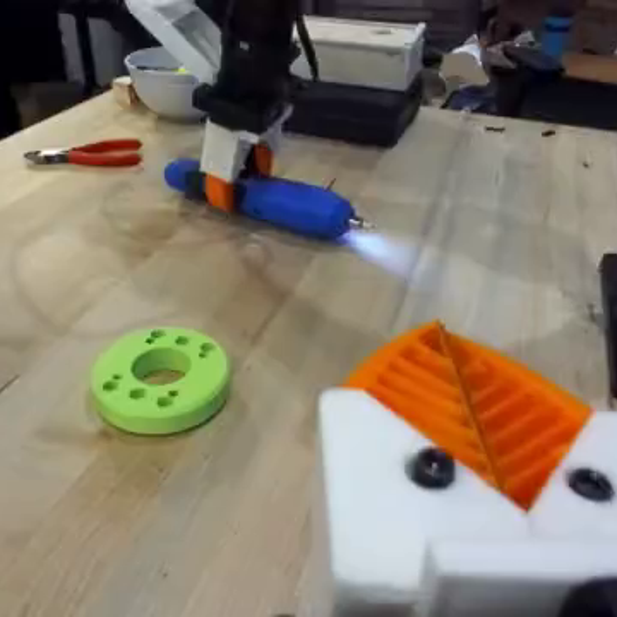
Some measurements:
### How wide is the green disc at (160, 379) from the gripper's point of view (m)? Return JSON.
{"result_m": 0.085}

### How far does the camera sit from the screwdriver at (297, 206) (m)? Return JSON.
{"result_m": 0.572}

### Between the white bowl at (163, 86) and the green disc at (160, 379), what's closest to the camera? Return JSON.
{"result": "green disc"}

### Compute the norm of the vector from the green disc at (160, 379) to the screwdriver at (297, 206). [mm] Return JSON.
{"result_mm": 230}

